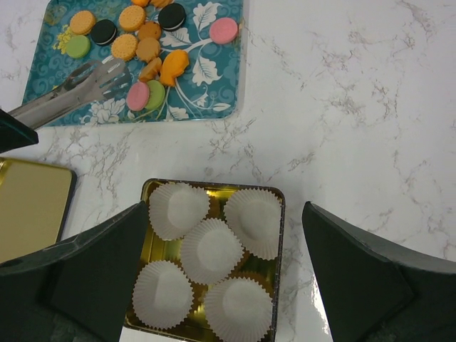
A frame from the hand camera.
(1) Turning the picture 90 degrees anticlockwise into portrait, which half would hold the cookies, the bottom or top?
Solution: Bottom.
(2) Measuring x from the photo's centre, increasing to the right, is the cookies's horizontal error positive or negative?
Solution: Negative.
